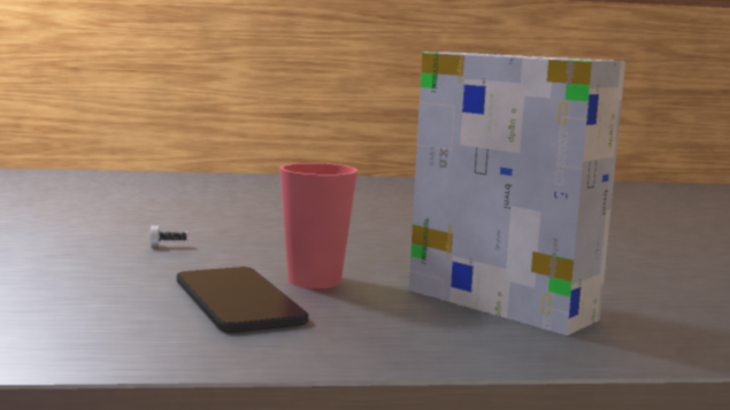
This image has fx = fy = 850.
Input: Work out how much farther the bolt at <164, 237> lies from the camera than the cup at <316, 221> does. In cm, please.
Output: 13.3 centimetres, approximately.
Input: Report the depth value at the phone at <240, 300>. In cm, please.
Output: Maybe 69.9 centimetres.
Input: Looking at this photo, what's the depth of the point at <717, 263> (cm)?
Output: About 93.4 centimetres from the camera.
Input: Can you measure the phone at <240, 300> to the point at <240, 326> (cm)?
Output: Roughly 5.5 centimetres in a straight line.
Input: Farther one, the box at <515, 185> or the point at <213, 257>?
Output: The farther one is the point at <213, 257>.
Input: If you stretched a string from the box at <515, 185> straight to the bolt at <164, 237>, how long would it be (cm)?
Output: 38.6 centimetres
